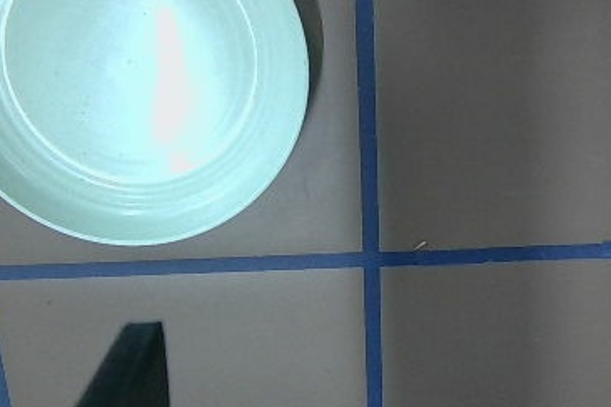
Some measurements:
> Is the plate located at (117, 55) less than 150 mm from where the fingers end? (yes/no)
No
